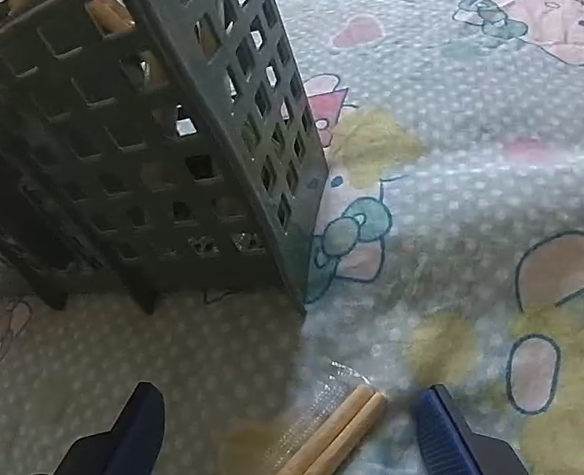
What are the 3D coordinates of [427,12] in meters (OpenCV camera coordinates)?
(0.074, -0.126, 0.241)

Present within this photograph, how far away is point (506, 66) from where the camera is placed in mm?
190

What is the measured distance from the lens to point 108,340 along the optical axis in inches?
6.36

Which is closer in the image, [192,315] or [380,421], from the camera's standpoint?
[380,421]

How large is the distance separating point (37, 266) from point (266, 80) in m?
0.113

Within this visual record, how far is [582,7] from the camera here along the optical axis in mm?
208

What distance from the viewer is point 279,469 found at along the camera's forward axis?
114mm

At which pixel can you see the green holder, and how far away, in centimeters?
(137, 134), 10.6 centimeters

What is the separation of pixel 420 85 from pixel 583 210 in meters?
0.097

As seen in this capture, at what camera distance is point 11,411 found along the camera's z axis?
153mm

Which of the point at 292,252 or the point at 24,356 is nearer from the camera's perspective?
the point at 292,252

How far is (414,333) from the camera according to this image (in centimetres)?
12.8

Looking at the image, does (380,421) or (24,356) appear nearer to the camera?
(380,421)

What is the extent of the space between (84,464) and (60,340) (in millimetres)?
102

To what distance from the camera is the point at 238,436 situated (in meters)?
0.124

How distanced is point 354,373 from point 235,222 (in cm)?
5.2

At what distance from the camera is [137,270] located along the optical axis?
15.9 cm

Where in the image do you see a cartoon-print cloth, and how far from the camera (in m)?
(570, 88), 0.170 m

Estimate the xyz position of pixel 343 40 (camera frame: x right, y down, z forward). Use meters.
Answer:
(0.028, -0.106, 0.243)
